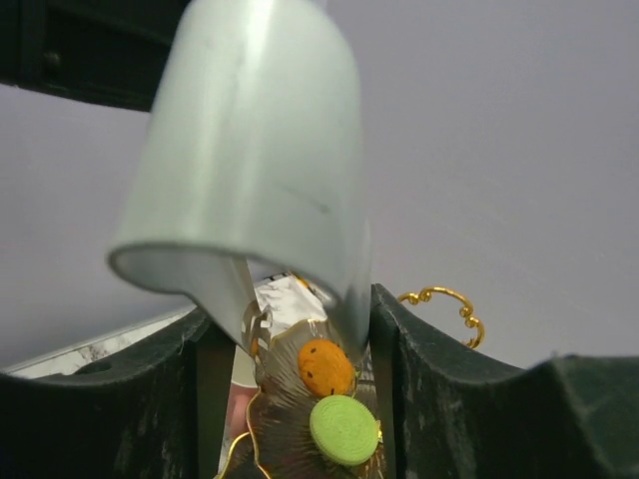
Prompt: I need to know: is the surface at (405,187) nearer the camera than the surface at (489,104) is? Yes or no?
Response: No

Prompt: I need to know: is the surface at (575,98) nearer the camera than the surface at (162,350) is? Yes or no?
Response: No

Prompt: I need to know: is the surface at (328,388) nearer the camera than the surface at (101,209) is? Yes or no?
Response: Yes

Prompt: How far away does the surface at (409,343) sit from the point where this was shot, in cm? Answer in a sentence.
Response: Looking through the camera, the surface at (409,343) is about 8 centimetres away.

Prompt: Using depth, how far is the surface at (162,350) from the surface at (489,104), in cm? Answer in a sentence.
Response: Taking depth into account, the surface at (162,350) and the surface at (489,104) are 48 centimetres apart.

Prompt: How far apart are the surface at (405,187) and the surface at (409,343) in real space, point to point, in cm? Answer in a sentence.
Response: The surface at (405,187) and the surface at (409,343) are 51 centimetres apart.

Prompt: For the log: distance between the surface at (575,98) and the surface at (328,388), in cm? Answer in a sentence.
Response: Taking depth into account, the surface at (575,98) and the surface at (328,388) are 37 centimetres apart.

